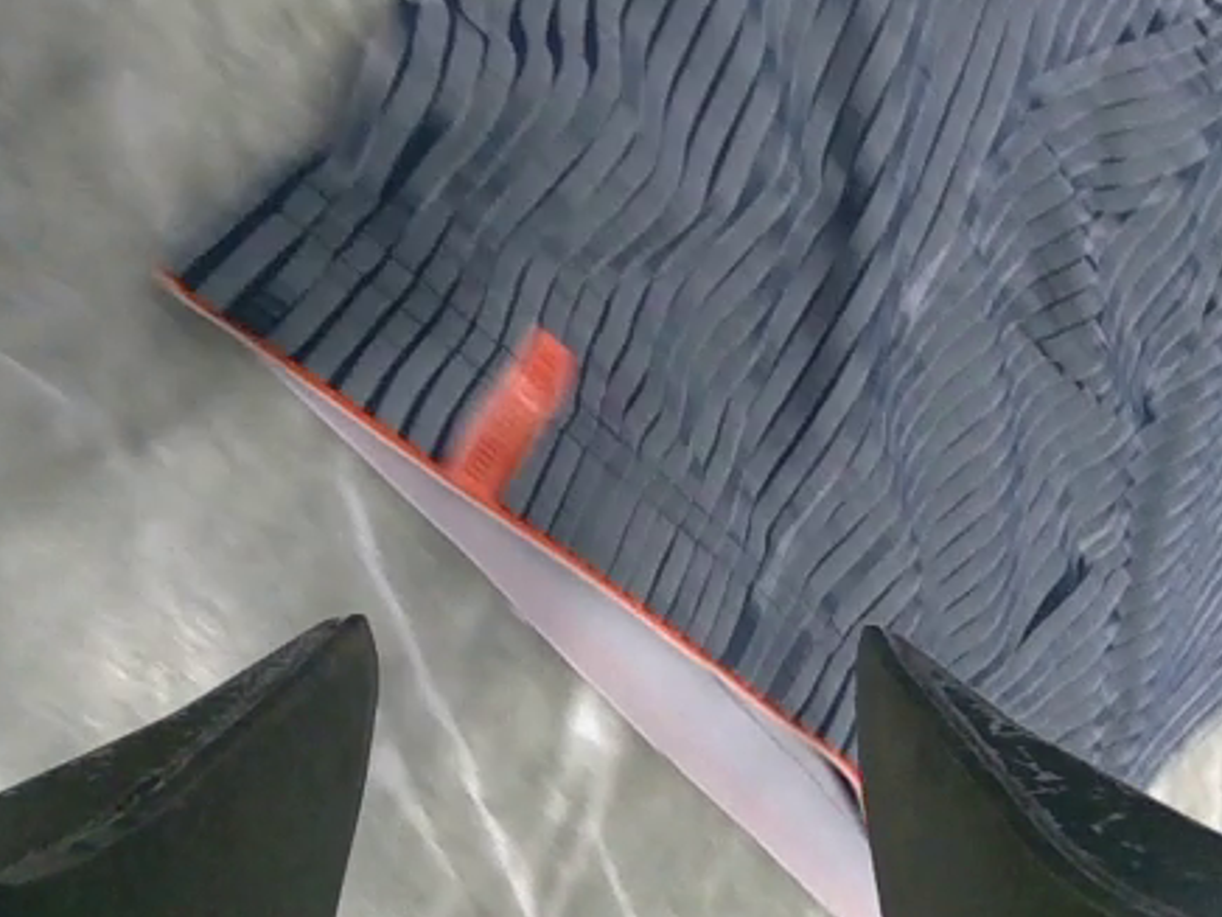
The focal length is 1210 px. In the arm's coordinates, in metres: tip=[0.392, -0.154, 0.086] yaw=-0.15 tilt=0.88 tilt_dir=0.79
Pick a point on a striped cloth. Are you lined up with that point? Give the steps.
Striped cloth: pixel (845, 110)
Going straight down, the gripper lands at: (381, 533)
Error right in the picture ~ 0.101 m
Error up in the picture ~ 0.076 m
Picture right, in the arm's axes = (cos(yaw), sin(yaw)) = (cos(-0.15), sin(-0.15)) = (0.989, -0.149)
Picture up, in the arm's axes = (-sin(yaw), cos(yaw)) = (0.149, 0.989)
Move = error right * picture right + error up * picture up = 0.101 * (0.989, -0.149) + 0.076 * (0.149, 0.989) = (0.111, 0.060) m
Goal = tip + move = (0.392, -0.154) + (0.111, 0.060) = (0.503, -0.094) m
Distance to move = sqrt(0.111**2 + 0.060**2) = 0.126 m
Lined up (within 0.02 m)? 0.126 >= 0.02, so no
